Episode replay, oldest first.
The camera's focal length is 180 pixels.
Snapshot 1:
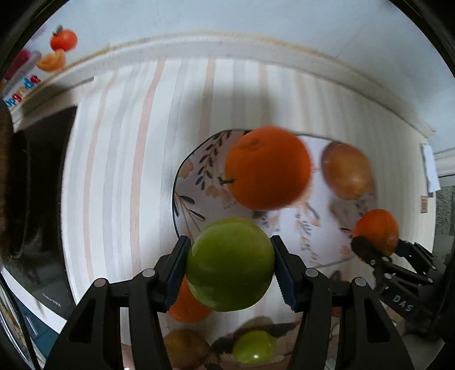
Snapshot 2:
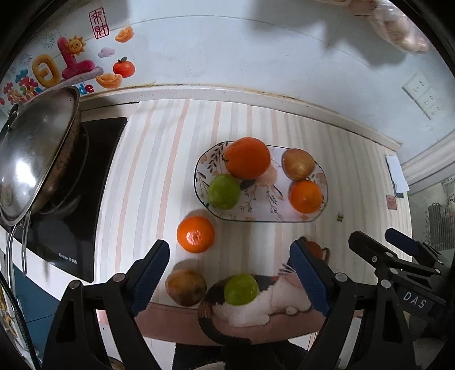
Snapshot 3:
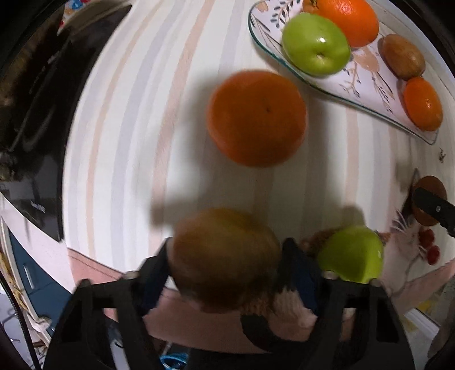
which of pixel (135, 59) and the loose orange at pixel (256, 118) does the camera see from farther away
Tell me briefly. Pixel (135, 59) is further.
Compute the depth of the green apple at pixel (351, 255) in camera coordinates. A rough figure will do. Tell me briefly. About 3 in from the camera.
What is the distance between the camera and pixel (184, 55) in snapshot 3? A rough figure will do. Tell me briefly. Estimated at 5 in.
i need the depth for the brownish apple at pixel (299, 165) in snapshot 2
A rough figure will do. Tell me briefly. 12 in.
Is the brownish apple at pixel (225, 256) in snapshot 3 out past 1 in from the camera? Yes.
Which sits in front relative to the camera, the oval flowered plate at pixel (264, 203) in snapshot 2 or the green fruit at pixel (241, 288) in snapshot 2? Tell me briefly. The green fruit.
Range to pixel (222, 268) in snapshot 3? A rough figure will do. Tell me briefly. Somewhere near 3 in.
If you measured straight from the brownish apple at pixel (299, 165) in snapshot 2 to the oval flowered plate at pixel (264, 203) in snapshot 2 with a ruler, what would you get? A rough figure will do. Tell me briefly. Looks like 4 in.
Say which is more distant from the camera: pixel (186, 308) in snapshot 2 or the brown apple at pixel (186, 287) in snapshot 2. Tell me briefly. Pixel (186, 308) in snapshot 2 is more distant.
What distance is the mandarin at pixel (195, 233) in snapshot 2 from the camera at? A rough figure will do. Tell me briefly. 10 in, roughly.
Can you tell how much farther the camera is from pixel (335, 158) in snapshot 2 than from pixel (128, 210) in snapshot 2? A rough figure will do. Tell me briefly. Approximately 4 in.
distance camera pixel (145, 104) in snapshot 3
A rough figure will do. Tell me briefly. Somewhere near 5 in.
